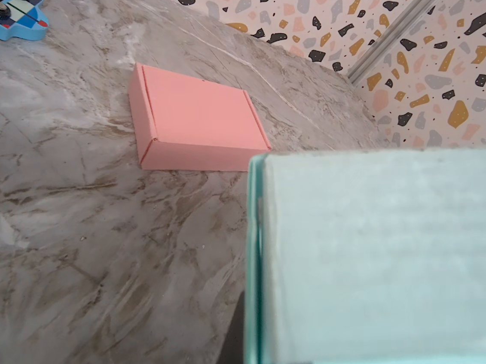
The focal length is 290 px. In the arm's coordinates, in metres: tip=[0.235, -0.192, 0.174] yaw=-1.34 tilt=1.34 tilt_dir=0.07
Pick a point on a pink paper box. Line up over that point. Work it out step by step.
Pink paper box: at (197, 124)
Spot straight below the gripper: (259, 311)
Offset right in the image ≈ 0.001 m
Offset up in the image ≈ 0.212 m
Image right, in the arm's axes = (cos(yaw), sin(yaw)) = (cos(-1.34), sin(-1.34)) = (0.229, -0.973)
Image up, in the arm's axes = (-sin(yaw), cos(yaw)) = (0.973, 0.229)
Move = offset right × image right + offset up × image up = 0.001 × (0.229, -0.973) + 0.212 × (0.973, 0.229) = (0.207, 0.048) m
Goal = tip + move = (0.235, -0.192) + (0.207, 0.048) = (0.442, -0.144) m
Distance to move = √(0.207² + 0.048²) = 0.212 m
Lined up to begin with (within 0.02 m)? 0.212 ≥ 0.02, so no
